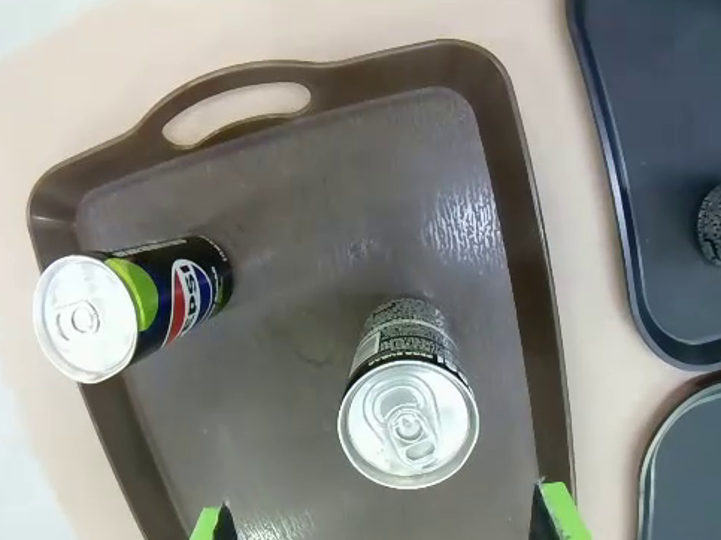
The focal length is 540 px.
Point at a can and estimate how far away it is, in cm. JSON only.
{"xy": [408, 419], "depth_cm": 19.6}
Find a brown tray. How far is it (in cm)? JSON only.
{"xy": [364, 197], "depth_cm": 28.7}
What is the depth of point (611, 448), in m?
0.32
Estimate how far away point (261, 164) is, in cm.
28.8
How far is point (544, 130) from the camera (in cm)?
26.7
